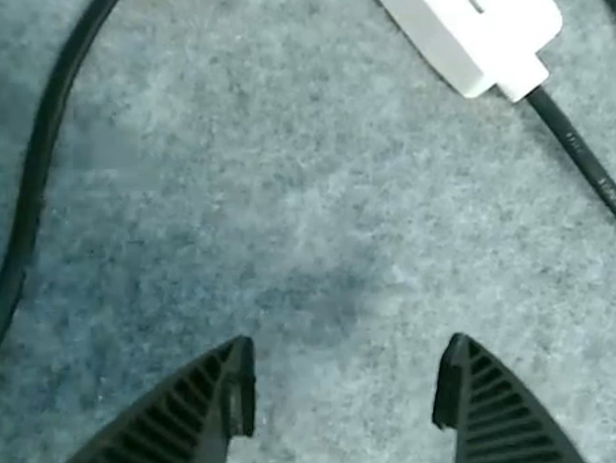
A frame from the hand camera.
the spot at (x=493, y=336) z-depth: 5.9in.
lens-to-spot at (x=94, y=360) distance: 5.5in.
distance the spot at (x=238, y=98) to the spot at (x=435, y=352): 3.1in.
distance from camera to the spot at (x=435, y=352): 5.8in.
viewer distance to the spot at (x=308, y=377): 5.7in.
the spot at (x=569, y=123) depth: 6.2in.
